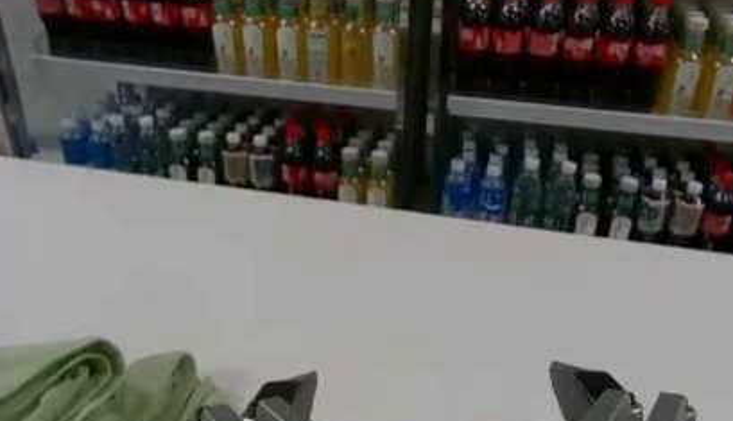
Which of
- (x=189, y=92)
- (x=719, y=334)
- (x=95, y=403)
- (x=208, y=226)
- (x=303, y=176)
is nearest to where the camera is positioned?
(x=95, y=403)

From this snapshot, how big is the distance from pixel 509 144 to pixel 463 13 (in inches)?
14.48

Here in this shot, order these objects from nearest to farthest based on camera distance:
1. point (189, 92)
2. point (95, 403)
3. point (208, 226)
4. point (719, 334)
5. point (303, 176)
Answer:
point (95, 403) → point (719, 334) → point (208, 226) → point (303, 176) → point (189, 92)

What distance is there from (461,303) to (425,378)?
0.09 m

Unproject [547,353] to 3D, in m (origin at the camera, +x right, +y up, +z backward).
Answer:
(0.132, -0.104, -0.411)

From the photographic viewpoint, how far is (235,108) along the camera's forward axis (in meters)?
1.66

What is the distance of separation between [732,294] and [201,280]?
1.488 ft

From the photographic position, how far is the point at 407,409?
0.36 m

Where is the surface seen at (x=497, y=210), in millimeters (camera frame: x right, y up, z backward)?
(302, -1, -1331)

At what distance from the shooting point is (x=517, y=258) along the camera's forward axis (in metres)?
0.53

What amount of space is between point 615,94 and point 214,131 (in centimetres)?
93.7

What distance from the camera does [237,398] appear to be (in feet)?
1.23

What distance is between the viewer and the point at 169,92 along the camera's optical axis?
5.541 ft

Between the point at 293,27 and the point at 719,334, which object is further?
the point at 293,27

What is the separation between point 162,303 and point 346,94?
3.001 ft

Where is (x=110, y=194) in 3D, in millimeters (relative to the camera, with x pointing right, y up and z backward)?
(-264, 15, -637)

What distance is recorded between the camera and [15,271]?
1.675ft

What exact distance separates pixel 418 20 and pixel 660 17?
1.566 ft

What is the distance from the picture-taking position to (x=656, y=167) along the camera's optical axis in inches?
52.33

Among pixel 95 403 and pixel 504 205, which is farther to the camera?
pixel 504 205

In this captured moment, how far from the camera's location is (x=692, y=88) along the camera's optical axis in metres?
1.15

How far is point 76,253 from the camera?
1.760 ft
